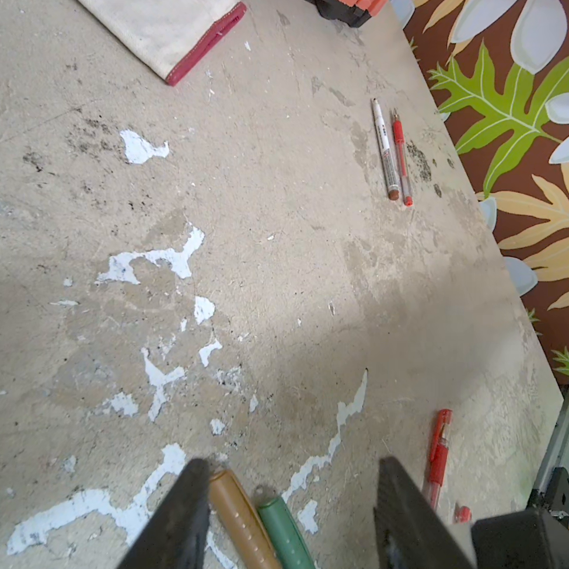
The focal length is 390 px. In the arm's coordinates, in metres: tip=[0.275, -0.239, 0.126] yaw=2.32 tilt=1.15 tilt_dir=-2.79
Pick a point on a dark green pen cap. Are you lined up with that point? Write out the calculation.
Dark green pen cap: pixel (290, 547)
Where the gripper would land if it went straight down: (122, 494)
Offset right in the picture ≈ 0.088 m
Offset up in the picture ≈ -0.022 m
Picture right, in the arm's axes = (cos(yaw), sin(yaw)) = (cos(2.32), sin(2.32)) = (-0.681, 0.732)
Picture up, in the arm's axes = (-sin(yaw), cos(yaw)) = (-0.732, -0.681)
Move = offset right × picture right + offset up × picture up = 0.088 × (-0.681, 0.732) + (-0.022) × (-0.732, -0.681) = (-0.044, 0.079) m
Target = tip + move = (0.275, -0.239) + (-0.044, 0.079) = (0.231, -0.160) m
Distance to move = √((-0.044)² + 0.079²) = 0.090 m
Lined up (within 0.02 m)? 0.090 ≥ 0.02, so no
